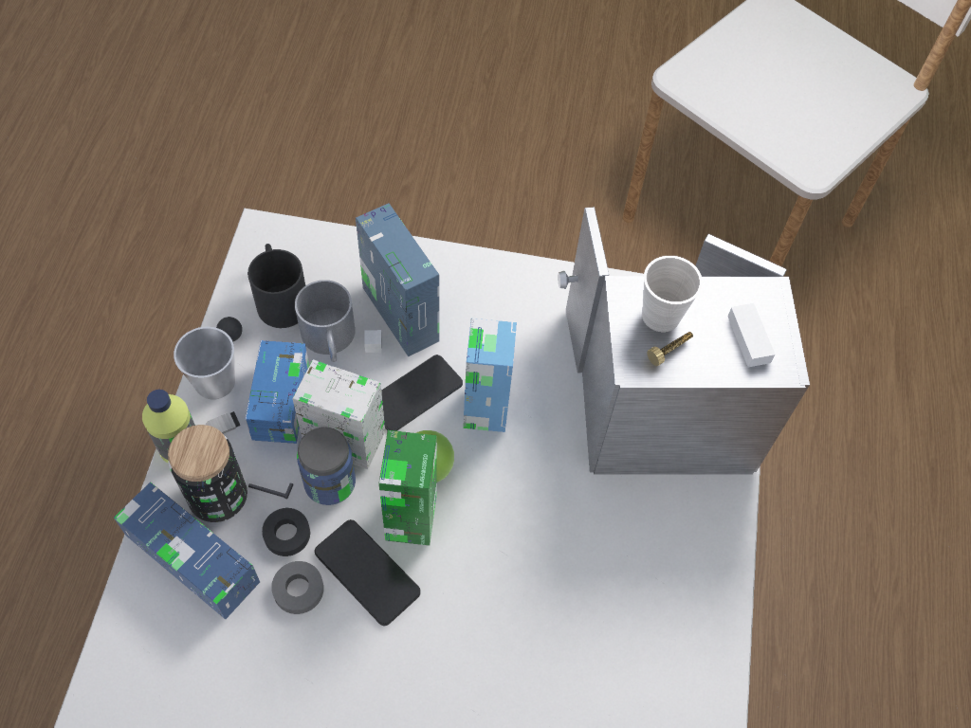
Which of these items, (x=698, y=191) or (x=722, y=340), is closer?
(x=722, y=340)

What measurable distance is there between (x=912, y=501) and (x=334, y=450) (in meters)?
1.362

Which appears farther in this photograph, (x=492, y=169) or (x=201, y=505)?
(x=492, y=169)

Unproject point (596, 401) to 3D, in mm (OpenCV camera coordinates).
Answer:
(158, 53, 1535)

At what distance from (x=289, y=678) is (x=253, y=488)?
0.282 m

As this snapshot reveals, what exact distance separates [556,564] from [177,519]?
0.529m

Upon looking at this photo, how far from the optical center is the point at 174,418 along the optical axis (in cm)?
149.7

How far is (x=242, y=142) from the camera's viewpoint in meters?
2.686

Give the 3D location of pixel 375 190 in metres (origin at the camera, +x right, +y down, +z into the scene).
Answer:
(-0.269, -0.424, 2.626)

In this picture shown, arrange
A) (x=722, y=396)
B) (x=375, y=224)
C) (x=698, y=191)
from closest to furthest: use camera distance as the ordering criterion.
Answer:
(x=722, y=396), (x=375, y=224), (x=698, y=191)

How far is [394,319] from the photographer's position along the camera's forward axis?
5.458 feet

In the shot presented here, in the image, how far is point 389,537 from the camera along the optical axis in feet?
5.018

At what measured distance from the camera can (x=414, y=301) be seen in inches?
61.96

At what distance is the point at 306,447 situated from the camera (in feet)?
4.870

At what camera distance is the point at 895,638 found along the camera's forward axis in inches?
83.24

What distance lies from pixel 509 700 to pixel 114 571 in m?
0.576

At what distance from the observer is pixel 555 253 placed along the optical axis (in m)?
2.551
